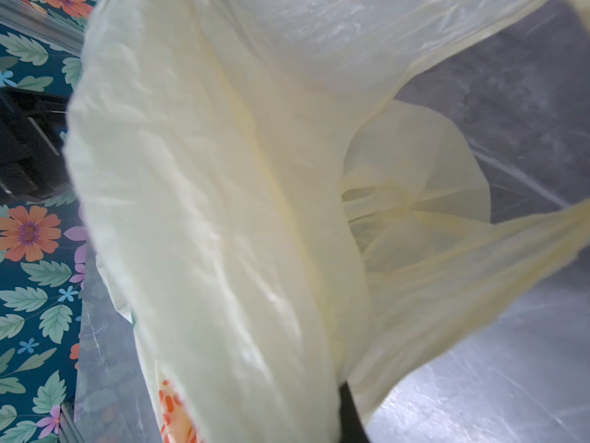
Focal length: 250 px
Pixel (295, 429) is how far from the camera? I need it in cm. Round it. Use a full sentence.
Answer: Pixel (295, 429) lies at roughly 6cm from the camera.
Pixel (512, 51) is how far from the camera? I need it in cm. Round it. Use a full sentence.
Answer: Pixel (512, 51) lies at roughly 12cm from the camera.
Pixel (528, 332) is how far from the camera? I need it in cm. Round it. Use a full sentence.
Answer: Pixel (528, 332) lies at roughly 12cm from the camera.
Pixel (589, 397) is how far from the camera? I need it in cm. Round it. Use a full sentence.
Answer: Pixel (589, 397) lies at roughly 10cm from the camera.
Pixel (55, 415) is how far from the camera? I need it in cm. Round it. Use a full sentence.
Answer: Pixel (55, 415) lies at roughly 61cm from the camera.
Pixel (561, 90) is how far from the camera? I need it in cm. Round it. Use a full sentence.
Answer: Pixel (561, 90) lies at roughly 11cm from the camera.
